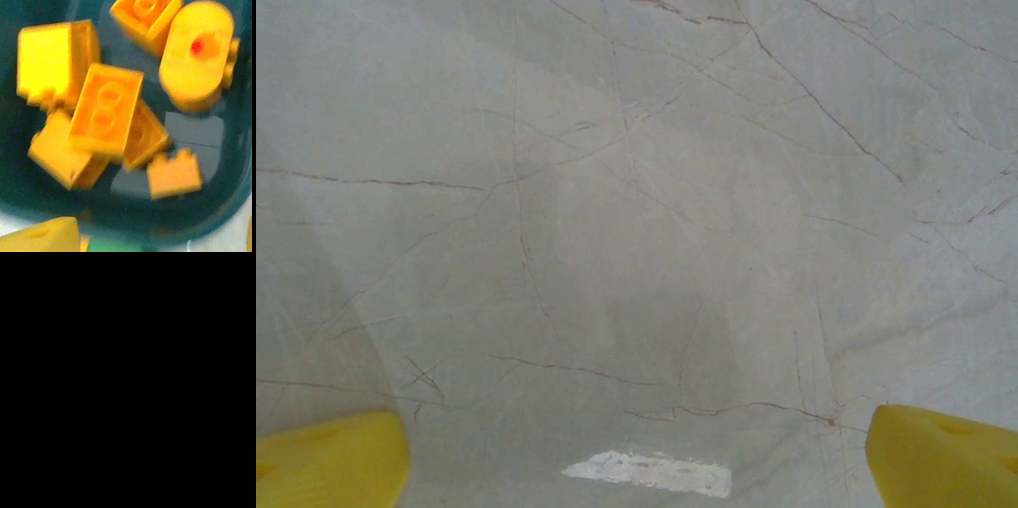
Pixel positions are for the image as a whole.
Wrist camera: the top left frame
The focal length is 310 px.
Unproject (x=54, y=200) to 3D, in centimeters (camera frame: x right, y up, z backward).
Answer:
(-4.2, -4.5, -19.1)

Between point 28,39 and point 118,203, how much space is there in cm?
11.6

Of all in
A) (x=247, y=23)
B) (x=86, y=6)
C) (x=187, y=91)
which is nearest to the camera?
(x=187, y=91)

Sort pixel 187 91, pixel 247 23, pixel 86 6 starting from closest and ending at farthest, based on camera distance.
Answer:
pixel 187 91
pixel 247 23
pixel 86 6

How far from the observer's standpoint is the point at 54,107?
20.1 centimetres

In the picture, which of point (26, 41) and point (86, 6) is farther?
point (86, 6)

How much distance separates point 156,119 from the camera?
0.690 feet

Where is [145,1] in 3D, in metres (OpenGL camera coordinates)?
(0.012, 0.077, -0.186)

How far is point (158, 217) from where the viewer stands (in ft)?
0.589

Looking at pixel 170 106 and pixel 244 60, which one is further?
pixel 170 106

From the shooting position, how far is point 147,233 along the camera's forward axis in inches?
5.62

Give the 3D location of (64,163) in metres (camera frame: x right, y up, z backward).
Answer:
(-0.037, -0.023, -0.191)

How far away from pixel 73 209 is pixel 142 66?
0.109 meters

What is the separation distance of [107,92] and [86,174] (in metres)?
0.056

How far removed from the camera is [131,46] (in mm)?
228

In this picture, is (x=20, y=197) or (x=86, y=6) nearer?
(x=20, y=197)

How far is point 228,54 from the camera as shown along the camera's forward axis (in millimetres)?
178

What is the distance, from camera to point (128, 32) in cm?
20.3

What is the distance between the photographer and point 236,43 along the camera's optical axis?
0.177 m

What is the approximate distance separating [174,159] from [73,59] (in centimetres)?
8.7

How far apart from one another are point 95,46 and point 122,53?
0.068 ft

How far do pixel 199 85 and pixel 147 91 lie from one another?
5.1 centimetres

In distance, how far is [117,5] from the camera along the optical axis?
18.9 centimetres
